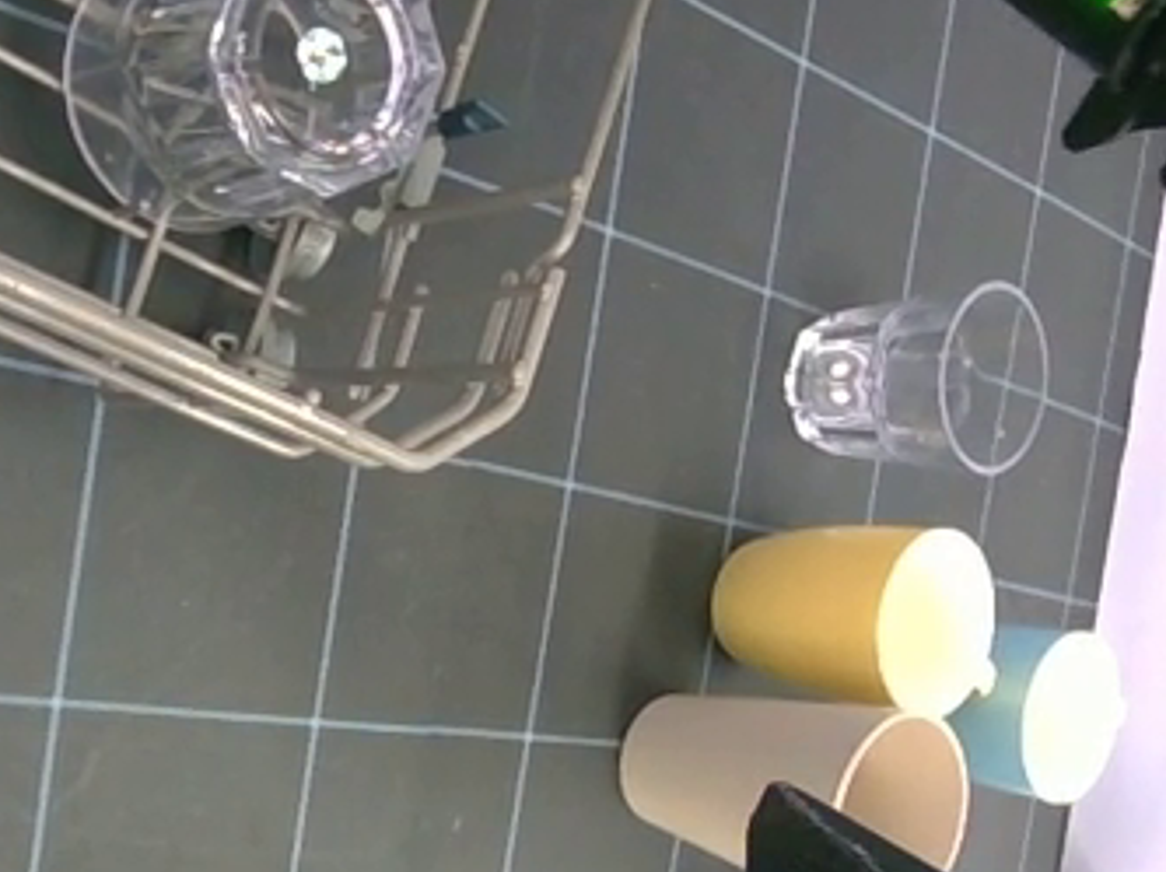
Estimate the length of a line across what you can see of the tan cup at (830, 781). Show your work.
Physical span ≈ 14.4 cm
Edges: (621, 778), (967, 784)
Span in pixels = √((967 - 621)² + (784 - 778)²) = 346 px
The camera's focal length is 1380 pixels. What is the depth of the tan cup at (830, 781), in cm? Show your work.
Distance = focal length · physical span / span in pixels = 1380 · 14.4 / 346 = 57.4 cm
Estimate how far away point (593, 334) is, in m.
0.584
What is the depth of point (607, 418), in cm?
59.5
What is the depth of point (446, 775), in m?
0.567
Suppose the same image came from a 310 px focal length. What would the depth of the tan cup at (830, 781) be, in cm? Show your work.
Distance = focal length · physical span / span in pixels = 310 · 14.4 / 346 = 12.9 cm
